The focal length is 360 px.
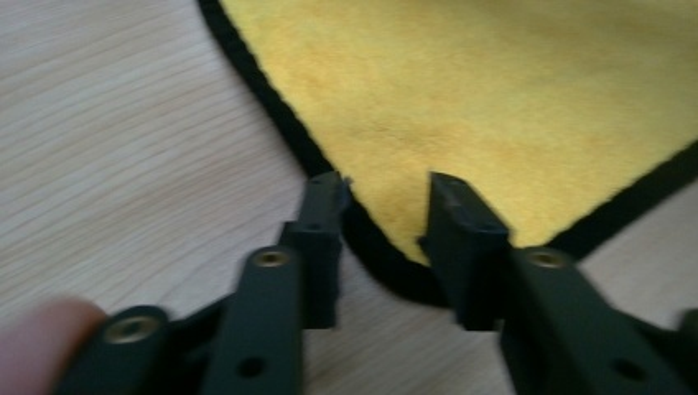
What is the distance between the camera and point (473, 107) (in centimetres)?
13.3

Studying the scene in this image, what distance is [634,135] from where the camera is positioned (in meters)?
0.130

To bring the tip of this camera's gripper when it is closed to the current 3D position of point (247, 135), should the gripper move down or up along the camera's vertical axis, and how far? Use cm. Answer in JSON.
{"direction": "up", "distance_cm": 2.4}

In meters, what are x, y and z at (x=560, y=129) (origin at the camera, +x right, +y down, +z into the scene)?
(0.078, -0.025, 0.131)

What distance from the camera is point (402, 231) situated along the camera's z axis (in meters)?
0.107

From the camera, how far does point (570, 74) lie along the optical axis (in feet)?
0.463

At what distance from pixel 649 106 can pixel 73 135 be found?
0.214m

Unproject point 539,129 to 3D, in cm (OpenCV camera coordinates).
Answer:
(7.0, -2.5, 13.1)

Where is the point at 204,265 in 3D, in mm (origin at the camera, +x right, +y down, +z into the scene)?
(-44, 21, 108)

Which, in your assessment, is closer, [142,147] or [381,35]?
[142,147]

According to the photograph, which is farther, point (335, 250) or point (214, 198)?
point (214, 198)

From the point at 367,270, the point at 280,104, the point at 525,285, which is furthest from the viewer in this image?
the point at 280,104

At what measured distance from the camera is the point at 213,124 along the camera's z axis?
0.130 m

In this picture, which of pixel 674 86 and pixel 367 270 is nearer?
pixel 367 270

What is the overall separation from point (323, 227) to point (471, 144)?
7.8 centimetres

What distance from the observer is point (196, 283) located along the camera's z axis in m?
0.105

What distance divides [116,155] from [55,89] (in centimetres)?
4.3

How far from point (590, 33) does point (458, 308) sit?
14.3 centimetres

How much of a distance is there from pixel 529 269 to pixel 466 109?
8.2cm

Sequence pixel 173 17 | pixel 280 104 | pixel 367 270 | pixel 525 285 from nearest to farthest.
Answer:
pixel 525 285
pixel 367 270
pixel 280 104
pixel 173 17

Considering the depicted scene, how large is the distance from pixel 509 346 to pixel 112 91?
0.155 meters

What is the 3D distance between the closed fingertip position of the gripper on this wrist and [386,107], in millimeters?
41

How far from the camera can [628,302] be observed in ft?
0.345

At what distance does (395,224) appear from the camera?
0.107m

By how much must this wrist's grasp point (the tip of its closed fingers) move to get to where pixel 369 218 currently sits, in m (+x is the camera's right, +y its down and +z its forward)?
(-0.004, 0.004, -0.006)

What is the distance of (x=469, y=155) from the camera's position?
4.91 inches

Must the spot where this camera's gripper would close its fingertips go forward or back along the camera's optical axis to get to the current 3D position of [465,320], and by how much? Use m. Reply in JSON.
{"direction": "back", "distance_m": 0.035}
